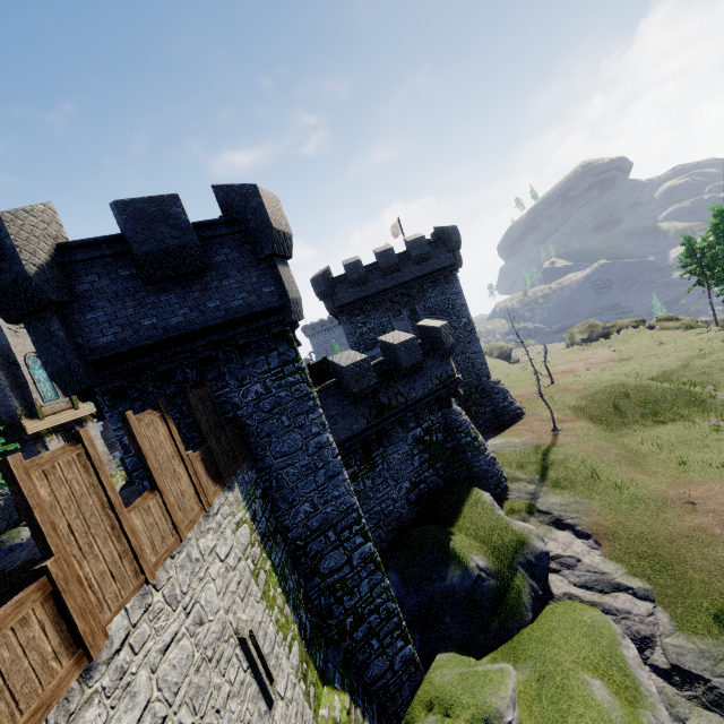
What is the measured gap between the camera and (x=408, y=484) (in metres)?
18.4

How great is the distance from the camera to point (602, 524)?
612 inches

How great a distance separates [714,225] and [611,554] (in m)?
44.9

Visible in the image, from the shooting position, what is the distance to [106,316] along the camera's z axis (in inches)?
314

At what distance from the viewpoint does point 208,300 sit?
907 cm

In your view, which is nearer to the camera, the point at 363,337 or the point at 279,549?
the point at 279,549

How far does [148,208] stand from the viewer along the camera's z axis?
26.7 ft

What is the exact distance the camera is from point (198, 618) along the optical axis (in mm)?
5477

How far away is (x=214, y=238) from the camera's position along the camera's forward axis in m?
9.26

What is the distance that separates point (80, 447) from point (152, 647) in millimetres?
2634

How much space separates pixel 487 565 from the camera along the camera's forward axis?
47.6ft

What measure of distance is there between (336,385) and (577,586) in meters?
12.3

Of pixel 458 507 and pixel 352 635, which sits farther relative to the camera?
pixel 458 507

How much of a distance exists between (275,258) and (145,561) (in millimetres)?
7529

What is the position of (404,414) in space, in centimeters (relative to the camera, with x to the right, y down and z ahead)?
(213, 264, 1814)

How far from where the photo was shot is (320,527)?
10477 mm

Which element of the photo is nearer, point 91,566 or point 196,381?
point 91,566

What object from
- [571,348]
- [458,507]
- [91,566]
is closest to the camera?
[91,566]

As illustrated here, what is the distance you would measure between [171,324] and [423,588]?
1382cm

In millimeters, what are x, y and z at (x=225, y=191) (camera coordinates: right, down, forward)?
(-3607, -4505, 9578)

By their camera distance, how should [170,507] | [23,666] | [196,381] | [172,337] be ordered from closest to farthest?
1. [23,666]
2. [170,507]
3. [172,337]
4. [196,381]

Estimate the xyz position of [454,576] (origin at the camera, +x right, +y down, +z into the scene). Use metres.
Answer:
(3.64, 8.47, 14.30)

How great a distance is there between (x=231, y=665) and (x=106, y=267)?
8169mm
